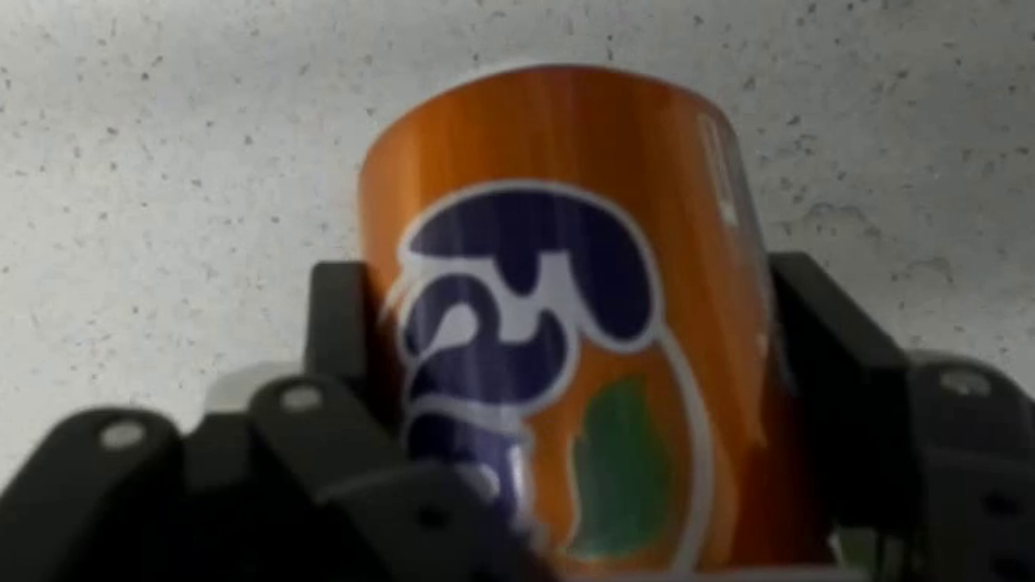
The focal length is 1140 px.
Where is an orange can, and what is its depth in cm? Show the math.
Location: (553, 197)
Opposite edges: (385, 380), (770, 293)
Size in the image = sqrt((770 - 385)**2 + (380 - 293)**2) = 395 px
Actual size ~ 5.0 cm
Distance from the camera = focal length * actual size / size in the image = 1140 * 5.0 / 395 = 14.4 cm
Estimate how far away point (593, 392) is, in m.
0.130
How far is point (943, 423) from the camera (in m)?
0.112
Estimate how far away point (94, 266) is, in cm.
34.4
